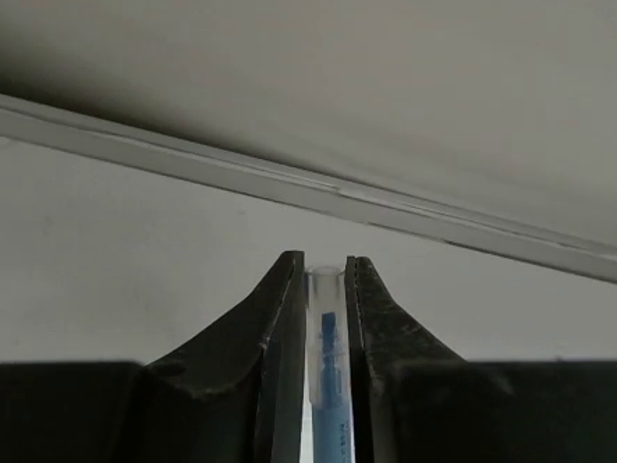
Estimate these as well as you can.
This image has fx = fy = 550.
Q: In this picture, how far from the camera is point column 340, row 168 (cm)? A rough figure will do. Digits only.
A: 51
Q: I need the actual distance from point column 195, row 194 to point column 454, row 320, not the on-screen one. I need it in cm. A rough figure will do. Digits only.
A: 25
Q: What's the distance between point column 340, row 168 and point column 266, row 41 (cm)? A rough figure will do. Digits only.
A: 17
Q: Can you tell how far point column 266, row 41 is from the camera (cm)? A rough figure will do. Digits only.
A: 37
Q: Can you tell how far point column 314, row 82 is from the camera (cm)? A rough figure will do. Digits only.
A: 40
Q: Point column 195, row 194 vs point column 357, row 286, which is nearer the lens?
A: point column 357, row 286
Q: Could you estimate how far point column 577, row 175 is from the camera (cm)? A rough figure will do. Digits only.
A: 45
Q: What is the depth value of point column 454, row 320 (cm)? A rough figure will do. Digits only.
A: 49
